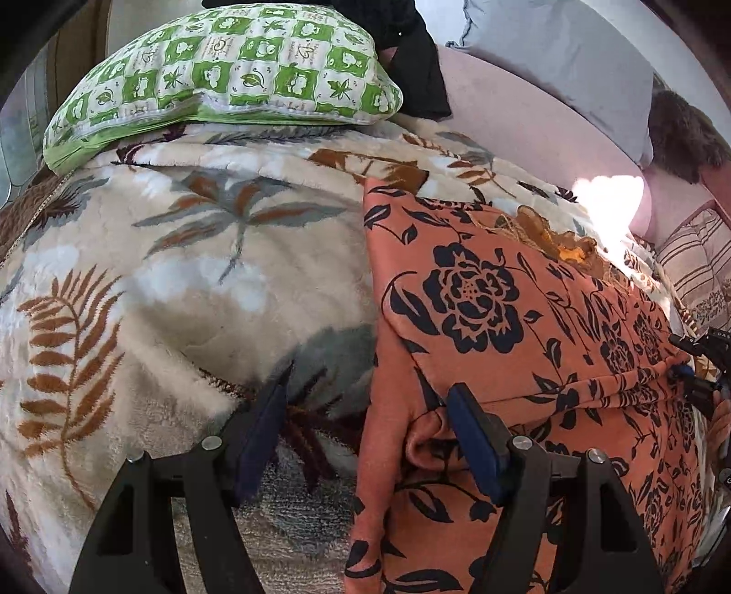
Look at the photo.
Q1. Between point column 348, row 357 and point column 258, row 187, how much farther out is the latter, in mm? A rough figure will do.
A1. 68

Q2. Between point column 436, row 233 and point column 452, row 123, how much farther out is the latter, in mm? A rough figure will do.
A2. 167

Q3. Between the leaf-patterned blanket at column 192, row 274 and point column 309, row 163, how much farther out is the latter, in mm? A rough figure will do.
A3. 68

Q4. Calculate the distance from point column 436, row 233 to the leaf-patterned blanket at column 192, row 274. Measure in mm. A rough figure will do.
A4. 160

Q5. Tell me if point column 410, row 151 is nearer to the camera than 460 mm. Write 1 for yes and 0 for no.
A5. 1

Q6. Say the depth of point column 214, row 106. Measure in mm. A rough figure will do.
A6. 215

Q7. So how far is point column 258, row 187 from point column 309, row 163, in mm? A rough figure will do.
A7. 49

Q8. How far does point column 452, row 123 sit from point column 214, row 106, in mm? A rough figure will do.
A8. 339

